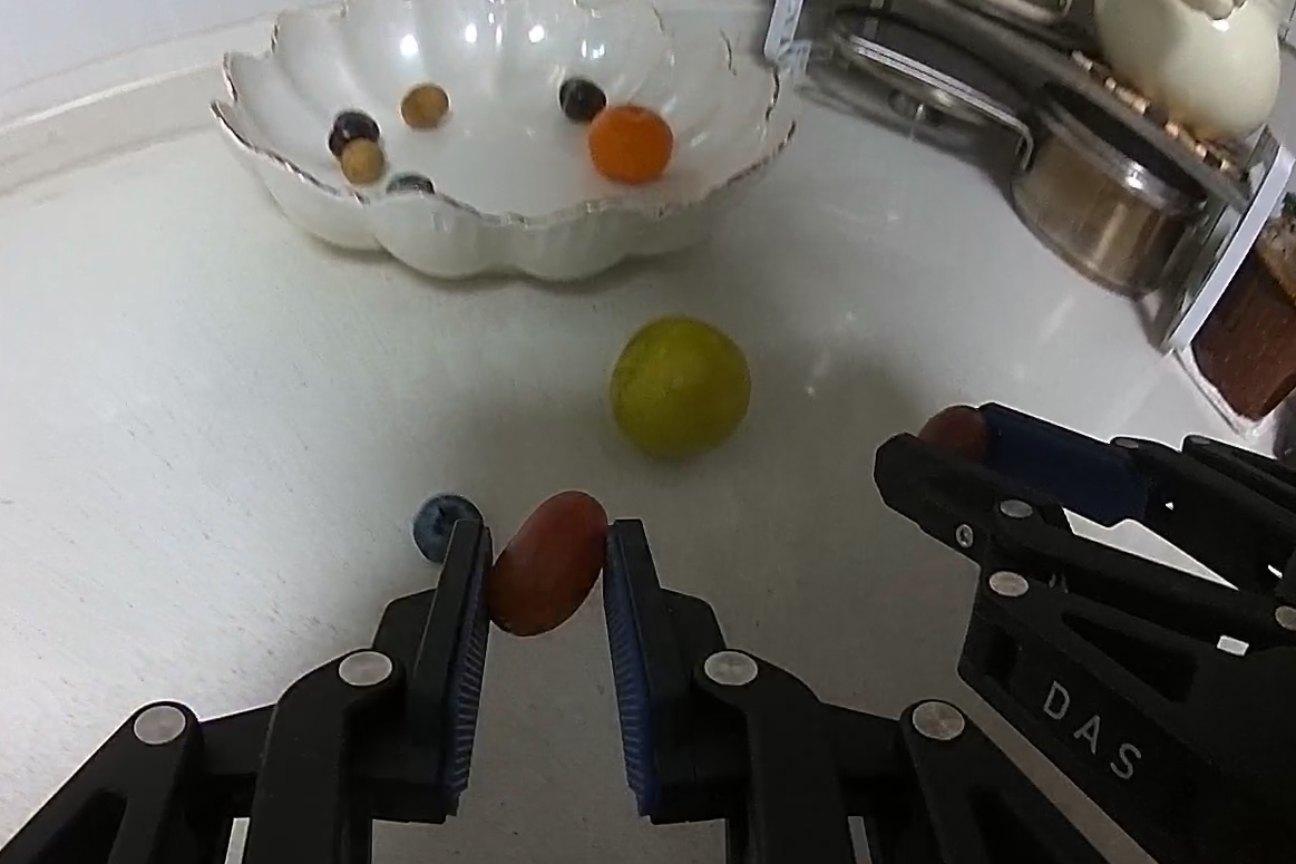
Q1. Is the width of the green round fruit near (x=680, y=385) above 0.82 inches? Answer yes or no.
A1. yes

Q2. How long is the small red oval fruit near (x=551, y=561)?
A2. ~1.2 inches

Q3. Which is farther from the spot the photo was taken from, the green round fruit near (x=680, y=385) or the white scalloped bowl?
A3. the white scalloped bowl

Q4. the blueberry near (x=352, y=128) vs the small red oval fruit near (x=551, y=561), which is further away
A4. the blueberry

